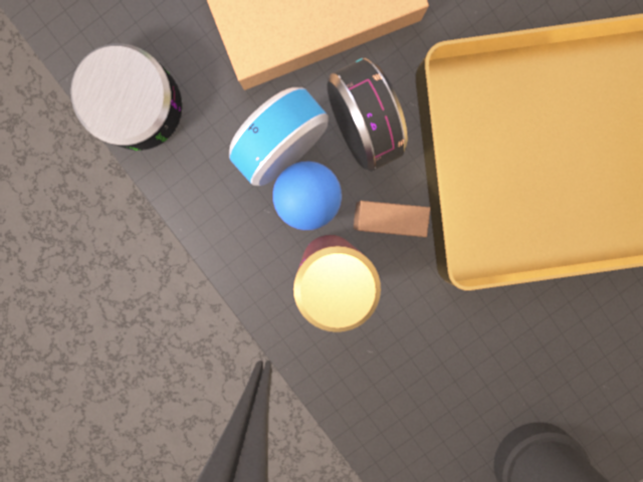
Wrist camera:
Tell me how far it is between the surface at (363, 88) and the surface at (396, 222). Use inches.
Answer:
4.4
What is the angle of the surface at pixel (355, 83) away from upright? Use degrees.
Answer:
64
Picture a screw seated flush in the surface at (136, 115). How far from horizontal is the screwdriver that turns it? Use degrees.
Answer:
90
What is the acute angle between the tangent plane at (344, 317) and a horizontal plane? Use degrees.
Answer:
0
